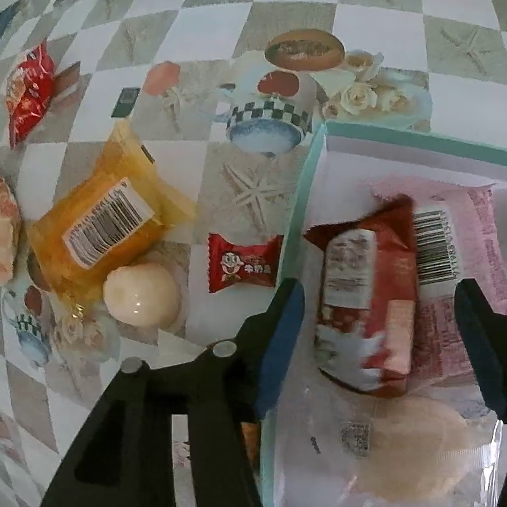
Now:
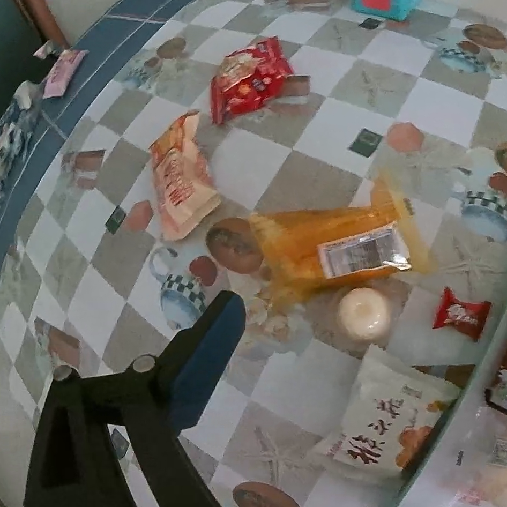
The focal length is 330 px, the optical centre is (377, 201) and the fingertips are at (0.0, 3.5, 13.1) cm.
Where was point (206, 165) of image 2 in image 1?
[9, 195]
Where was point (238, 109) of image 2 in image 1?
[26, 125]
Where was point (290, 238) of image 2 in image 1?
[43, 238]
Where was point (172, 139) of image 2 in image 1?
out of view
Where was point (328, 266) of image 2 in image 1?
[78, 255]
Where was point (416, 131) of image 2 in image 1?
[173, 66]
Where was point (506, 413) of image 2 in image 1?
[339, 385]
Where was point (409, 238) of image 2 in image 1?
[155, 190]
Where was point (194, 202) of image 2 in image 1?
[0, 237]
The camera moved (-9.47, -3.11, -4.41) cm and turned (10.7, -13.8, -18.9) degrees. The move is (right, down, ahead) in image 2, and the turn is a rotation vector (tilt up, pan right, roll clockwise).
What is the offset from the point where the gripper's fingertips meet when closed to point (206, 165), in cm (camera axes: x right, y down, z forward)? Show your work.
In image 1: (9, 195)
Lens distortion: too large to triangulate
Estimated depth ≈ 24.7 cm
Right of the camera ≈ -14.2 cm
Down from the camera ≈ -3.0 cm
Offset = (right, down, depth) − fingertips = (-14.2, -3.0, 24.7) − (0.0, 3.5, 13.1) = (-14.2, -6.5, 11.6) cm
Would the fingertips close on that exact spot? no
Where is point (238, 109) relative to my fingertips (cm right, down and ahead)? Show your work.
In image 1: (26, 125)
Lens distortion: too large to triangulate
Estimated depth ≈ 27.2 cm
Right of the camera ≈ -12.6 cm
Down from the camera ≈ -8.4 cm
Offset = (right, down, depth) − fingertips = (-12.6, -8.4, 27.2) − (0.0, 3.5, 13.1) = (-12.6, -11.9, 14.1) cm
Would the fingertips close on that exact spot? no
